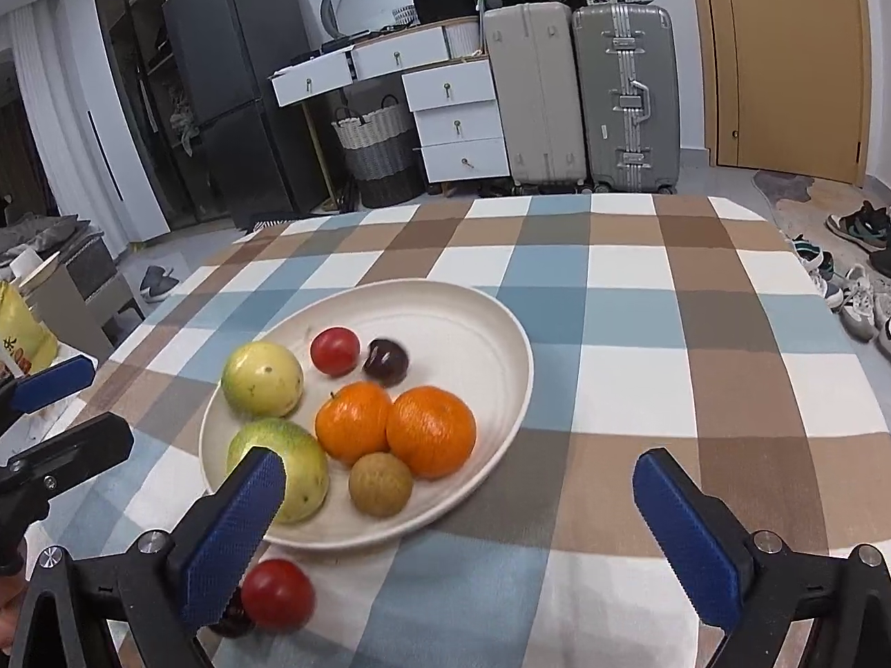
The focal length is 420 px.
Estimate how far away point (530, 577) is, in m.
0.150
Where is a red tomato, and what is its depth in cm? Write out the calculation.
Position in the image: (334, 349)
Edge pixels: (313, 363), (359, 340)
Apparent size = sqrt((359 - 313)^2 + (363 - 340)^2) = 51 px
True size ≈ 3.2 cm
Distance from the camera = focal length * true size / apparent size = 420 * 3.2 / 51 = 26.4 cm
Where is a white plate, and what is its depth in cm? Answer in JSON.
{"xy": [495, 333], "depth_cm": 25.3}
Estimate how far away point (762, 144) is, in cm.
169.6
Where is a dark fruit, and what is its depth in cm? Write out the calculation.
Position in the image: (385, 360)
Edge pixels: (366, 357), (407, 368)
Apparent size = sqrt((407 - 366)^2 + (368 - 357)^2) = 42 px
True size ≈ 2.5 cm
Distance from the camera = focal length * true size / apparent size = 420 * 2.5 / 42 = 25.0 cm
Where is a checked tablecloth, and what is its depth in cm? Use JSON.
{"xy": [680, 340], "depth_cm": 23.4}
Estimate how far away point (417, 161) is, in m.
1.906
